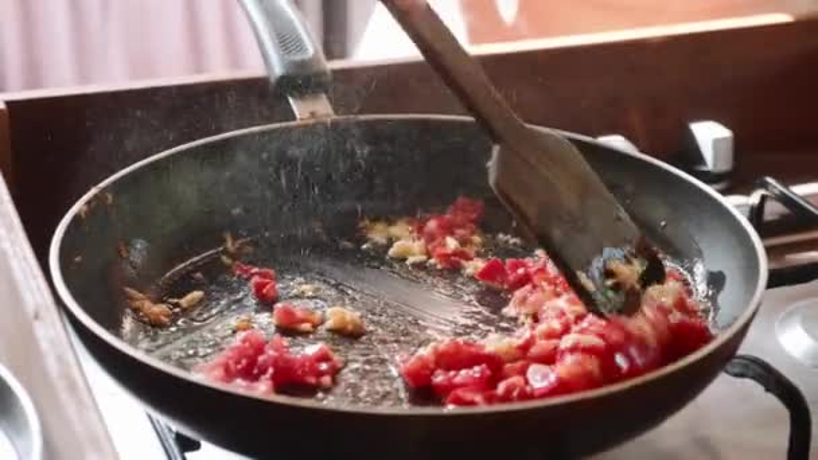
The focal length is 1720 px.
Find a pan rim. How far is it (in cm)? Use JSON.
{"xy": [372, 409], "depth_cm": 62.1}
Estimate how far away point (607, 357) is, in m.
0.722
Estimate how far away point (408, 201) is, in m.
0.917
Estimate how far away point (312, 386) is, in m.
0.729
